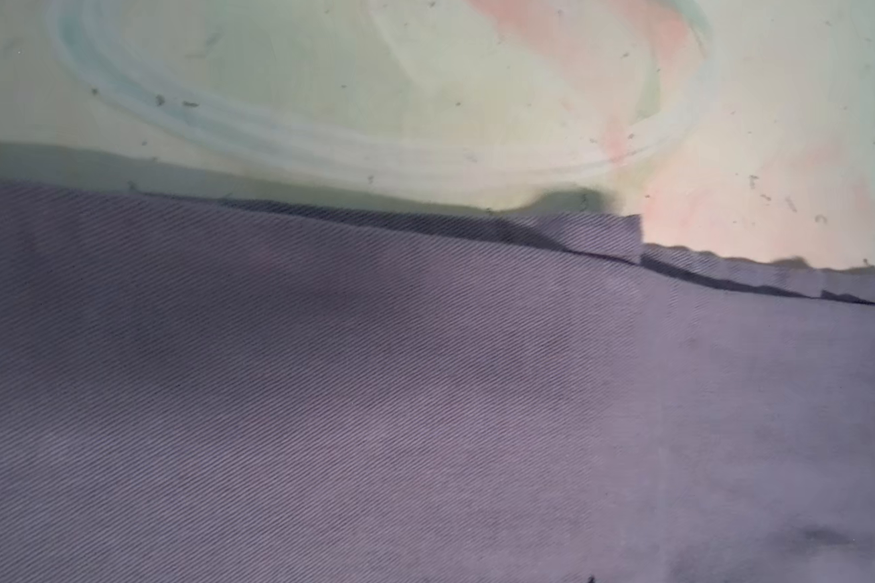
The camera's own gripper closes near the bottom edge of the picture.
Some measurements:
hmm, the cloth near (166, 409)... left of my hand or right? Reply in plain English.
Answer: The lateral correction needed for the cloth near (166, 409) is to the left.
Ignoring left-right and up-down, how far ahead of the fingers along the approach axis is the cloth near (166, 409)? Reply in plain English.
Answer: Along where the gripper points, the separation between its tips and the cloth near (166, 409) is 6.1 centimetres.
